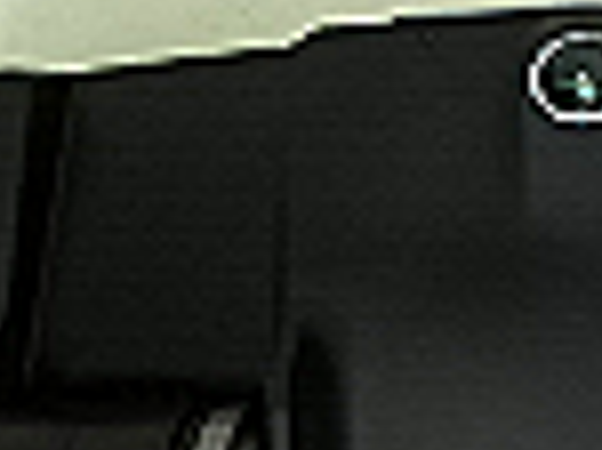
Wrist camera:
Input: the depth at the point at [349, 204]? Tell me briefly.
Output: Depth: 43.2 cm.
Input: The point at [565, 389] nearer to the lens than the point at [108, 269]?
Output: Yes
Input: Along the viewing direction, how far away is the point at [204, 429]? Tell me briefly.
Output: Roughly 37.4 cm.
Input: How distant is the point at [309, 333] from the point at [349, 204]? Tell me briefly.
Output: Just about 7.9 cm.
Input: How far does the point at [309, 333] lie from the point of view of this shot? Tell me briefly.
Output: It's 41.9 cm away.
Input: distance from camera to the point at [429, 84]? Tell me briefly.
Output: 44.0 cm from the camera.
